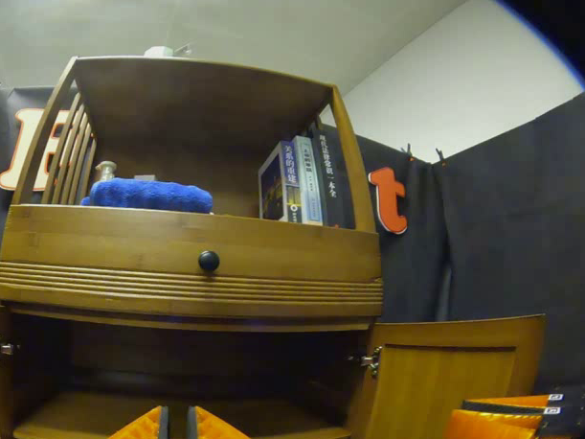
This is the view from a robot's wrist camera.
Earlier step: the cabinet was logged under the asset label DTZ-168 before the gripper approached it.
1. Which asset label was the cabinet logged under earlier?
The cabinet was logged under the asset label DTZ-168.
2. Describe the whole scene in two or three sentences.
A wooden cabinet stands in front of dark fabric-covered walls, with books and a folded blue cloth on its open upper shelf. Below the shelf is a drawer with a dark round knob, and the lower compartment is open with its right door swung out. Orange gripper tips show at the bottom edge, and red-orange letters with pale edges hang on the dark backdrop.
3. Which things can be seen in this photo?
A wooden cabinet with a drawer and an open door, a few books, a blue cloth, decorative letters, dark curtains and orange gripper tips are in view.
4. the depth at the point at (105, 419)? (in cm) A rough figure will do. Just the number.
32
5. Looking at this photo, what's the depth of the dark round knob at (209, 261)? (in cm) A rough figure will do. Just the number.
35
6. Depth to the shoe cabinet at (192, 300), please. (in cm) A rough figure will do. Just the number.
33
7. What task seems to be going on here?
Opening or closing a wooden cabinet, apparently
